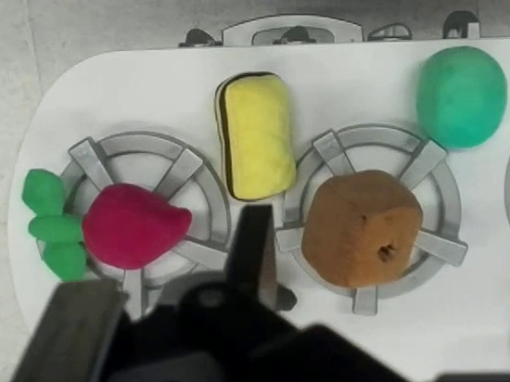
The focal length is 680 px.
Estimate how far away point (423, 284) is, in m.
0.53
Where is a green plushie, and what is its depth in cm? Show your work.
Location: (461, 96)
Endpoints: (461, 46), (461, 149)
Span in pixels = 149 − 46 = 103 px
Physical span ≈ 7.5 cm
Depth = focal length × physical span ÷ span in pixels = 680 × 7.5 ÷ 103 = 49.5 cm
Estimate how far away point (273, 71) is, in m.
0.51
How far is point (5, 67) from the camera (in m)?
0.94
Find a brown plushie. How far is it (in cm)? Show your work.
Location: (360, 229)
Endpoints: (343, 287), (380, 170)
Span in pixels = √((380 − 343)² + (287 − 170)²) = 123 px
Physical span ≈ 8.7 cm
Depth = focal length × physical span ÷ span in pixels = 680 × 8.7 ÷ 123 = 48.1 cm
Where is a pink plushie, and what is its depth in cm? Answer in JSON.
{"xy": [133, 226], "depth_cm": 48.0}
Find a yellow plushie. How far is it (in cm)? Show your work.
Location: (260, 136)
Endpoints: (222, 141), (291, 132)
Span in pixels = √((291 − 222)² + (141 − 132)²) = 70 px
Physical span ≈ 4.9 cm
Depth = focal length × physical span ÷ span in pixels = 680 × 4.9 ÷ 70 = 47.6 cm
